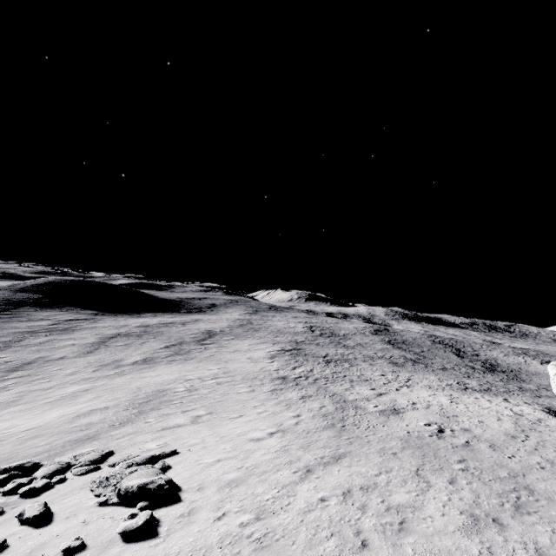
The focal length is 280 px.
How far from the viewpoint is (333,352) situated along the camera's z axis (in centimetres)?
5219

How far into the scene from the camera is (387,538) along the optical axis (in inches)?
286

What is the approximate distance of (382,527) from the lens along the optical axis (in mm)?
7652

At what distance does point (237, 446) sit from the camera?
45.9 ft

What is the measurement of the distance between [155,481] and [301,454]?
6.11 meters

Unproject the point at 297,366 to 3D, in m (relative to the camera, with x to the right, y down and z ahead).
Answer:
(2.74, 12.35, 38.94)

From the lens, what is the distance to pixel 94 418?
2081 cm

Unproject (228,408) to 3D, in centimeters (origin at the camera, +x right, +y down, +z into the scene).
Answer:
(-375, 982, 2088)

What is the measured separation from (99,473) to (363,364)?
38123mm

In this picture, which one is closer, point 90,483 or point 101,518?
point 101,518

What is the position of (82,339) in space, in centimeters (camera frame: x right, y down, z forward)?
(-3692, 1159, 5262)

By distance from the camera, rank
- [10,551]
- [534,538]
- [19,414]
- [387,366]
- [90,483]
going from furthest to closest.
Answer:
[387,366] → [19,414] → [90,483] → [10,551] → [534,538]

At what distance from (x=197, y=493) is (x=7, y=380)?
3812 centimetres

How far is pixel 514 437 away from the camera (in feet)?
50.3

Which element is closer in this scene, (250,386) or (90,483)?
(90,483)

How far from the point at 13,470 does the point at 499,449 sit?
2280cm

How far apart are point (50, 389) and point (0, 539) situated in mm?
27179

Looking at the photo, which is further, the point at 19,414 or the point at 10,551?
the point at 19,414

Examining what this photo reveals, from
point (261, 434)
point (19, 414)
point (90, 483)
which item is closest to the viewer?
point (90, 483)

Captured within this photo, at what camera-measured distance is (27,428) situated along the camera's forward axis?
65.5 ft

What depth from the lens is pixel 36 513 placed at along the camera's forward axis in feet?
29.7

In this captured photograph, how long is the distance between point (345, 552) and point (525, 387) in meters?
48.4

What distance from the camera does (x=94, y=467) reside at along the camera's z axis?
41.2 ft
